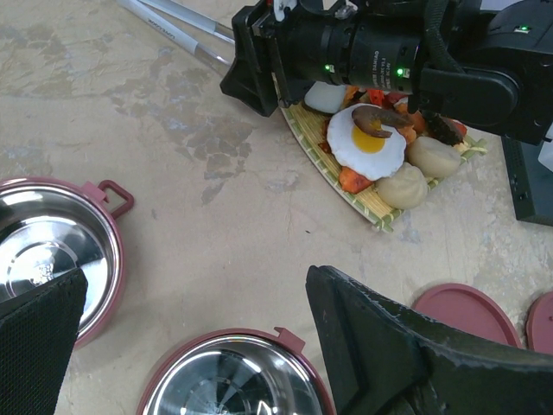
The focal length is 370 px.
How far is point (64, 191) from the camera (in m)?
0.307
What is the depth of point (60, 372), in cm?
11.9
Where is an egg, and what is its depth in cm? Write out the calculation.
Position in the image: (371, 155)
Edges: (332, 118), (396, 169)
Apparent size = √((396 - 332)² + (169 - 118)²) = 82 px
Physical size ≈ 9.2 cm
Distance = focal length × physical size / apparent size = 370 × 9.2 / 82 = 41.5 cm
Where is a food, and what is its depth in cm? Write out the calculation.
Position in the image: (402, 189)
Edges: (385, 201), (423, 176)
Apparent size = √((423 - 385)² + (201 - 176)²) = 45 px
Physical size ≈ 5.1 cm
Distance = focal length × physical size / apparent size = 370 × 5.1 / 45 = 41.9 cm
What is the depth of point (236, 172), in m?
0.416
